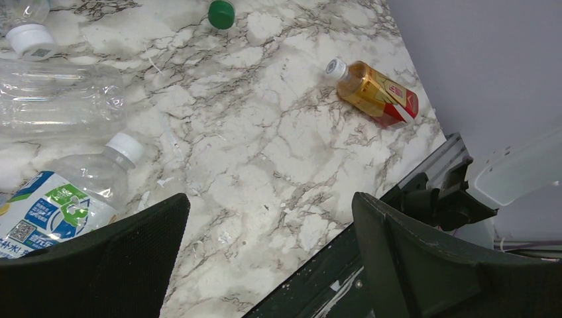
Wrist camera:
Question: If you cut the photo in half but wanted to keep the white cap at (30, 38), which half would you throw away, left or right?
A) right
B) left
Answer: A) right

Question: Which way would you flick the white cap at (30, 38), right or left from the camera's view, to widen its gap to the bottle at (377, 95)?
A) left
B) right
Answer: A) left

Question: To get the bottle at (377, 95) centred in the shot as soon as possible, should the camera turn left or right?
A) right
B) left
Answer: A) right

